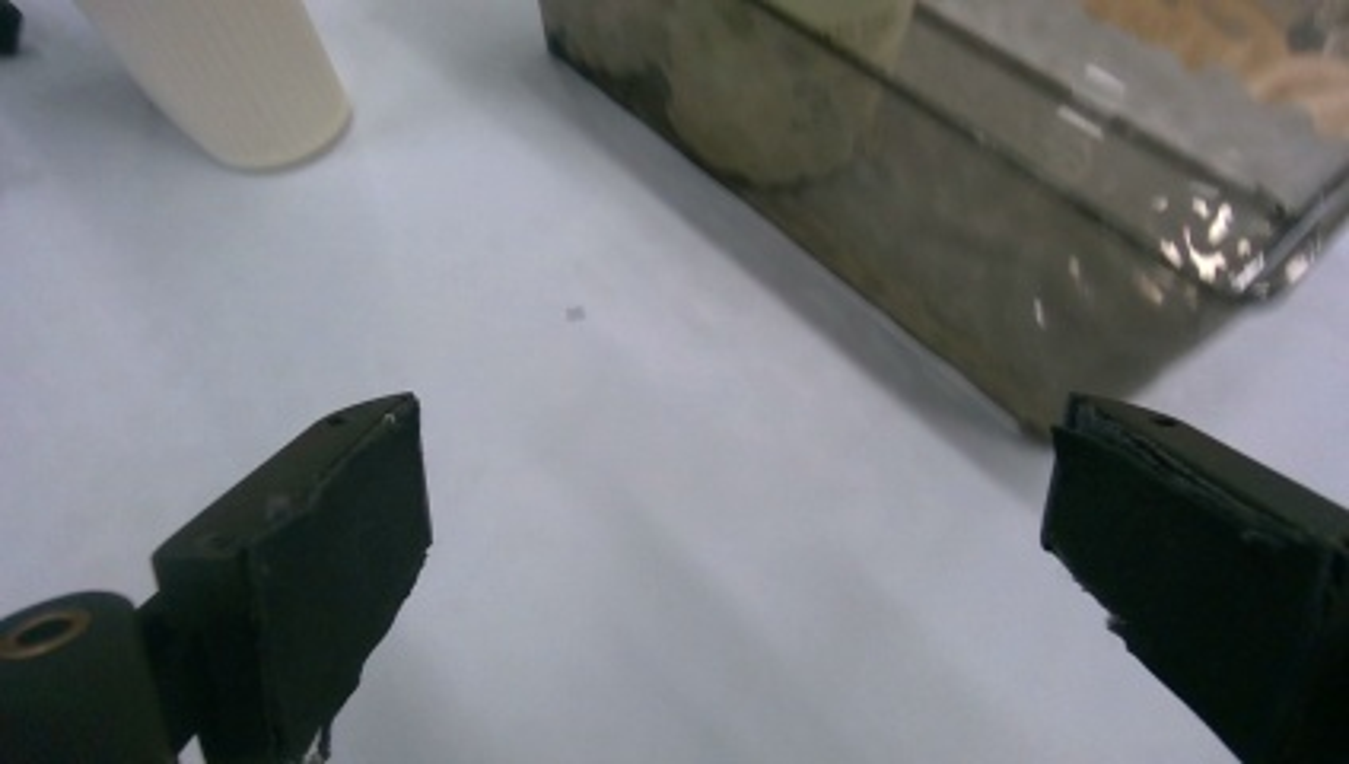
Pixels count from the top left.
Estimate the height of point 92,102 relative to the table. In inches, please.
Measured up from the table, point 92,102 is at 0.0 inches.
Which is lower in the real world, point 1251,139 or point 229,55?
The one that's lower is point 1251,139.
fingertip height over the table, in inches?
The fingertips are 3.4 inches off the table.
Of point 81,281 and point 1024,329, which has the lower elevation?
Of point 81,281 and point 1024,329, point 81,281 is lower.
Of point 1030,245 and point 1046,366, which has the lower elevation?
Of point 1030,245 and point 1046,366, point 1046,366 is lower.
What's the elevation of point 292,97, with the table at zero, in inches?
Relative to the table, the height of point 292,97 is 0.9 inches.
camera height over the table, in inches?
The lens's height over the table is 7.3 inches.
